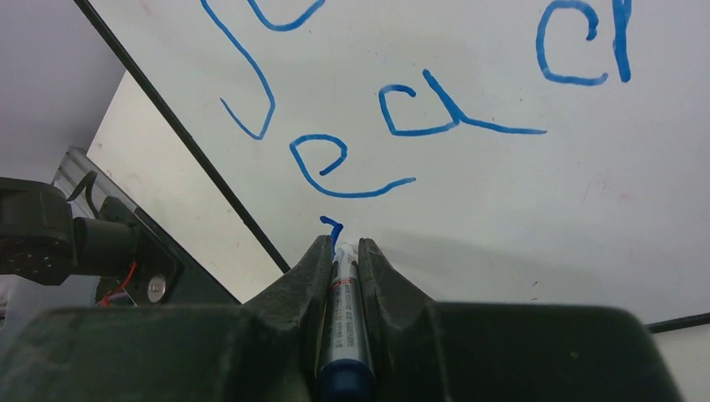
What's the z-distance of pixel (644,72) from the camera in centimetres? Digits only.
12.3
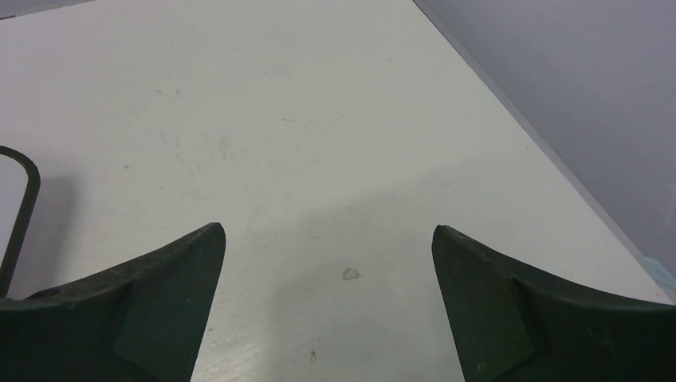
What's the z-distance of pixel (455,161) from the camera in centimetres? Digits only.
27.3
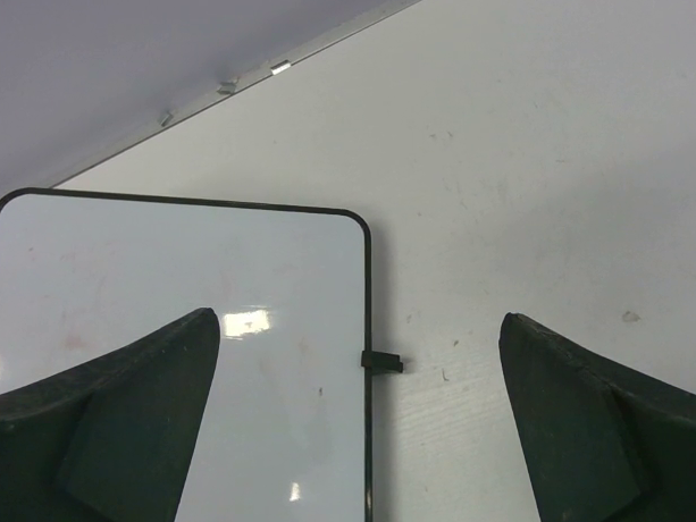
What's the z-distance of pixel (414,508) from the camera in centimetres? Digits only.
37.6
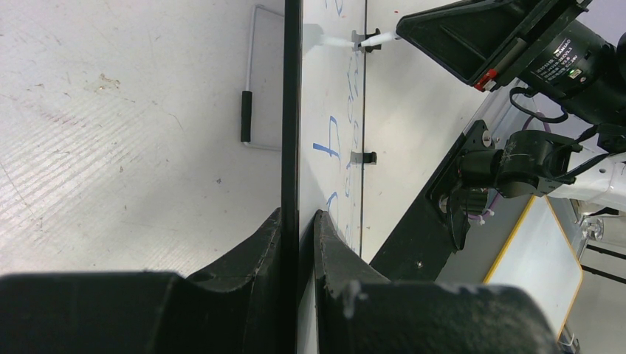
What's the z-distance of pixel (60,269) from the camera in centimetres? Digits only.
25.4
